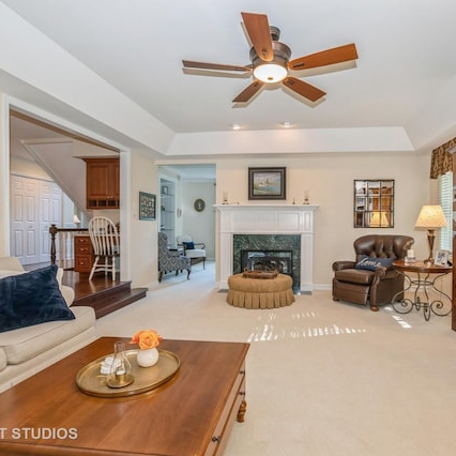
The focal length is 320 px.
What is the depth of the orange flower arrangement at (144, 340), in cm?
165.3
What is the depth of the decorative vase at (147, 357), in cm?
169.9
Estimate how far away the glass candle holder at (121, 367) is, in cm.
156.9
